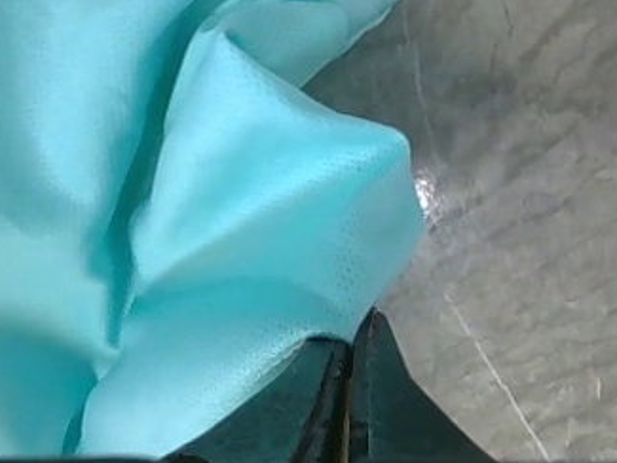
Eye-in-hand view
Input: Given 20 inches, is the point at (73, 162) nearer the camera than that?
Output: Yep.
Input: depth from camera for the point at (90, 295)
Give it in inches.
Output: 8.7 inches.
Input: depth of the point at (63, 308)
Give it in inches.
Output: 8.7 inches.
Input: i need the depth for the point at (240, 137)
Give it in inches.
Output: 7.1 inches.
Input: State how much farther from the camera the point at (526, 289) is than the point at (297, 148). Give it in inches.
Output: 1.6 inches.
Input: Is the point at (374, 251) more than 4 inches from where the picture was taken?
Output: Yep.
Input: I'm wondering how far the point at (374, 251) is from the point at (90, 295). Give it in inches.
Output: 4.0 inches.
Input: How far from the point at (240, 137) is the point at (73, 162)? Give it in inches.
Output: 2.1 inches.
